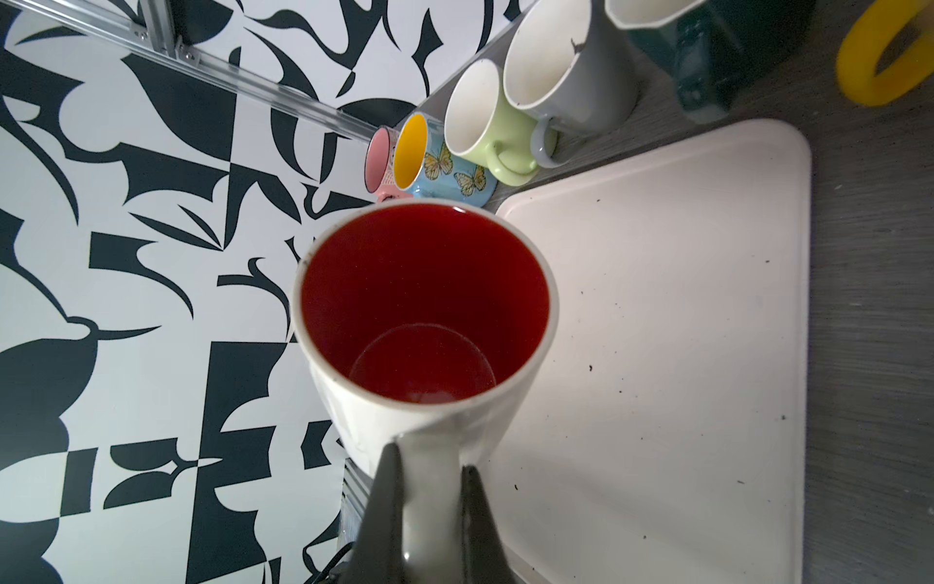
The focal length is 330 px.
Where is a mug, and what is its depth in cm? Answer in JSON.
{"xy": [488, 130], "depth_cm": 29.8}
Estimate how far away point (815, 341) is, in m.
0.193
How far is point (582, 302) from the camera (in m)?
0.316
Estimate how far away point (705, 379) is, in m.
0.233
